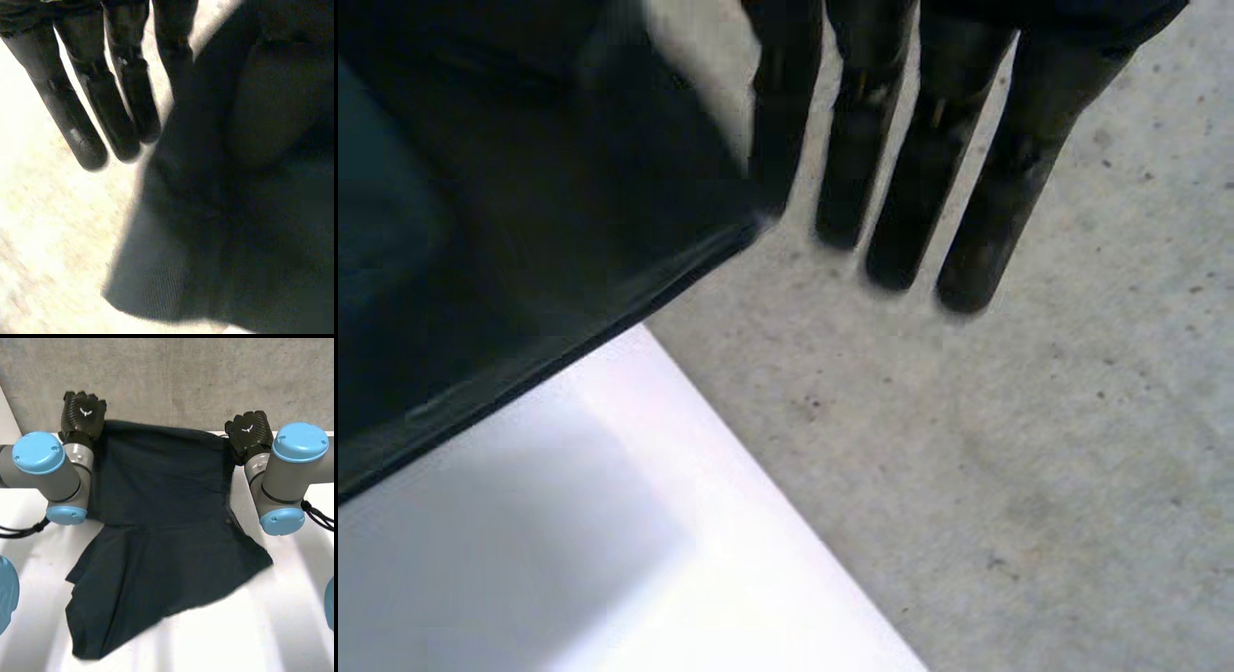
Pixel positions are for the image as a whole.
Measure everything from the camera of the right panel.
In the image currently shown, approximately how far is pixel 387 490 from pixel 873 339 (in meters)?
0.369

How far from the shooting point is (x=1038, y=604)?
456mm

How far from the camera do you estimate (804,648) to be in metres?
0.354

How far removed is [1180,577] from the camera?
43.1cm

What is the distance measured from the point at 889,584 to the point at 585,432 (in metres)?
0.312

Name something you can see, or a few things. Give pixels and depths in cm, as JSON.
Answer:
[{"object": "grey concrete floor", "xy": [1038, 449], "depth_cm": 45.5}]

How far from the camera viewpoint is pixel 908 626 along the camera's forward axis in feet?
1.575

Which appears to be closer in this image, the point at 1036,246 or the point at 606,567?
the point at 606,567

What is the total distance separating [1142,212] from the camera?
436 mm

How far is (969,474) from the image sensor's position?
1.536 feet

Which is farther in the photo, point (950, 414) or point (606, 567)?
point (950, 414)

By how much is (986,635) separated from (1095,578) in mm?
100

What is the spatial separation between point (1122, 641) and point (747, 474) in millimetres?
332

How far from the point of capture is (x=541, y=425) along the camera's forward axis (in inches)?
11.57

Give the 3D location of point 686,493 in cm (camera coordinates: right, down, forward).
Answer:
(-6.3, 10.8, 36.7)

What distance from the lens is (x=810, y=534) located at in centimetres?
49.0

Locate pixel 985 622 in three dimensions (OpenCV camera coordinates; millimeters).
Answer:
(174, 248, 466)
